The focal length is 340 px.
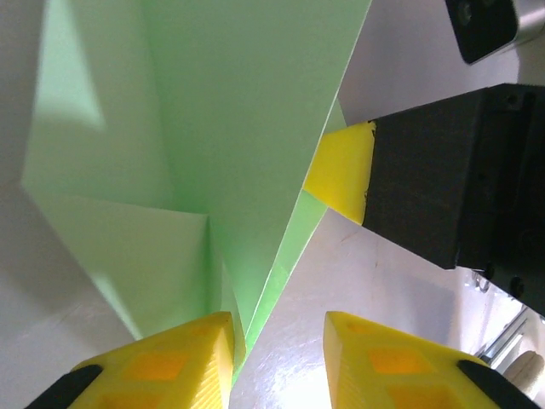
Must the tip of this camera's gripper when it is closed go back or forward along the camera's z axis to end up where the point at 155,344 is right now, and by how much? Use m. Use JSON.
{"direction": "back", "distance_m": 0.022}

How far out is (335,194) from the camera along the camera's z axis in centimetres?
11.9

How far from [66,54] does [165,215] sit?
54mm

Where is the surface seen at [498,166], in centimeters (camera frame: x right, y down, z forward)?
(7.1, -1.2, 10.4)

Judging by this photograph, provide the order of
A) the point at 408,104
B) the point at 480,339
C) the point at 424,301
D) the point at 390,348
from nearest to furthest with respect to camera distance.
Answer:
the point at 390,348 → the point at 408,104 → the point at 424,301 → the point at 480,339

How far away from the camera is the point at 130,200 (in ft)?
0.349

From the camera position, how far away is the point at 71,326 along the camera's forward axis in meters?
0.103

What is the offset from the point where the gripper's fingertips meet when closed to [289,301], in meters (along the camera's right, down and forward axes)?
(0.006, 0.013, 0.072)

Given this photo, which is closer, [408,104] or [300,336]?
[300,336]

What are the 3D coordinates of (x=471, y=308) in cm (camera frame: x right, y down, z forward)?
(21.6, 11.3, 36.2)

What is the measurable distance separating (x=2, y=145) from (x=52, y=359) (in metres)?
0.065

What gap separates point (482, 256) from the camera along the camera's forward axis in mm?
109

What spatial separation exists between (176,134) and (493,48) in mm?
126

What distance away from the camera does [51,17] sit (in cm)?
8.4

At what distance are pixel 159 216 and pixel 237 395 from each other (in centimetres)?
9.8

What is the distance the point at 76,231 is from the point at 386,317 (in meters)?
0.208

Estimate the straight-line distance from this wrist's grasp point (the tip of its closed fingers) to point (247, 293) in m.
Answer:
0.029

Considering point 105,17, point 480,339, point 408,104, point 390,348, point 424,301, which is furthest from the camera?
point 480,339

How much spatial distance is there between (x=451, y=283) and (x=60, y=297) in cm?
31.3

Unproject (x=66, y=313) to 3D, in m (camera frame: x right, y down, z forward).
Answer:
(-0.063, 0.033, 0.101)

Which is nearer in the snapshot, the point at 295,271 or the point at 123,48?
the point at 123,48

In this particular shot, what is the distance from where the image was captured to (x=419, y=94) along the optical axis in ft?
0.667

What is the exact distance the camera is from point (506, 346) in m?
0.510

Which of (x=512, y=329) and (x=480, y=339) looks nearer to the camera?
(x=480, y=339)

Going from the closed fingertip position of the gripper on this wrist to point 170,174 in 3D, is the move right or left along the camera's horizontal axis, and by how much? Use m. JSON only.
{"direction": "left", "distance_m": 0.036}

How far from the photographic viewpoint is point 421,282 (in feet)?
0.866

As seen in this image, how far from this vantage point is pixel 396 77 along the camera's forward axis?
0.185m
